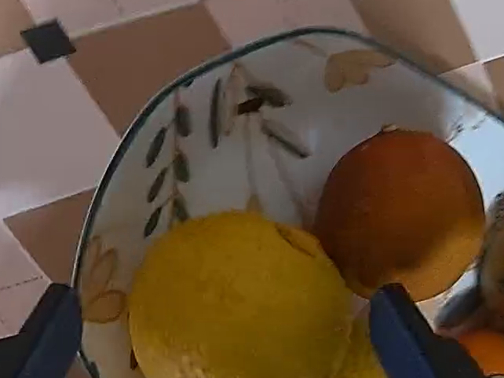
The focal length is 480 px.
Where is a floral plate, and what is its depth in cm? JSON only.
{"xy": [257, 125], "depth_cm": 15.2}
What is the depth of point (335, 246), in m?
0.132
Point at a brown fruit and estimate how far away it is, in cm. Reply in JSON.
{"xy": [400, 214], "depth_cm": 12.2}
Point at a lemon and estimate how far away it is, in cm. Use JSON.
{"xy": [239, 309], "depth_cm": 10.3}
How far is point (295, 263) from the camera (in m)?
0.111
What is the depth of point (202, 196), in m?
0.153
